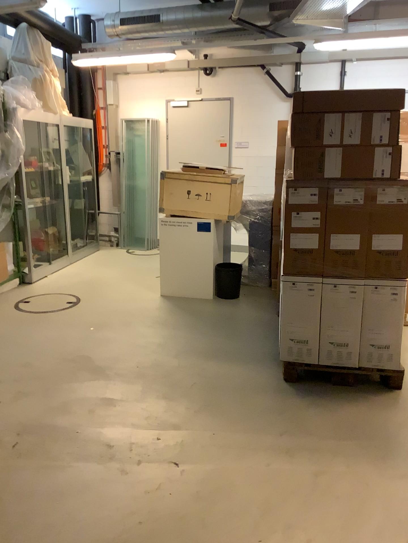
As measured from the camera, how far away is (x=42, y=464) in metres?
2.30

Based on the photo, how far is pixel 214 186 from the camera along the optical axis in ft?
15.6

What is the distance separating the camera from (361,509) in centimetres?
202

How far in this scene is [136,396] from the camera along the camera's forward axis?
293cm

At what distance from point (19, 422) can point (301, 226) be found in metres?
2.09

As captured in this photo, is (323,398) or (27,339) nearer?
(323,398)

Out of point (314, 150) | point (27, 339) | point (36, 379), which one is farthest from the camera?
point (27, 339)

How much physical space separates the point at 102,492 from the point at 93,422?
0.58 metres

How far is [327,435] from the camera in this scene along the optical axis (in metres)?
2.53

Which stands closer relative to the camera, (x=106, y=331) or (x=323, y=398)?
(x=323, y=398)

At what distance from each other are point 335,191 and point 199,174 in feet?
7.21

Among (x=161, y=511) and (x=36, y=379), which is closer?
(x=161, y=511)

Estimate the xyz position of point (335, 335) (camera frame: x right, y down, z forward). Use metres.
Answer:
(0.89, 0.47, 3.02)

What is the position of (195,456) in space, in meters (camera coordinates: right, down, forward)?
(-0.04, 0.99, 2.36)

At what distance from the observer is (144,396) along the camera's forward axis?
2.93 m

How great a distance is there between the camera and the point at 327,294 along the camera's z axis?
295 centimetres

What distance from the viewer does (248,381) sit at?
313 cm

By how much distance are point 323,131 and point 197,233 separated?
7.35ft

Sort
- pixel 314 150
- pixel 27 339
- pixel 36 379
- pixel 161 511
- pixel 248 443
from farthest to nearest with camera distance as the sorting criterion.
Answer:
pixel 27 339
pixel 36 379
pixel 314 150
pixel 248 443
pixel 161 511

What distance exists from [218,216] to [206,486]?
3064 mm

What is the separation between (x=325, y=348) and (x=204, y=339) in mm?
1124

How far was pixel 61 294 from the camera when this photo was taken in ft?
16.1

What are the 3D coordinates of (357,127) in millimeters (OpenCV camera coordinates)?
(926, -834, 2723)
